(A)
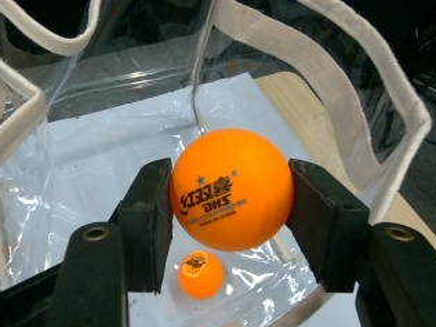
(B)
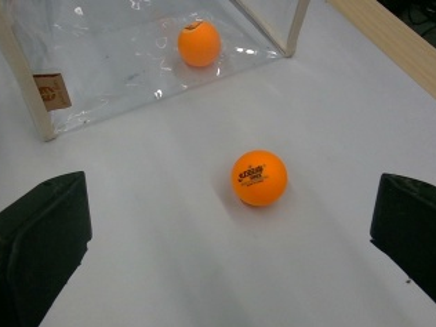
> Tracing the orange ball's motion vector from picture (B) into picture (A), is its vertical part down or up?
down
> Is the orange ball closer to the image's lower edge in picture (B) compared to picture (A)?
no
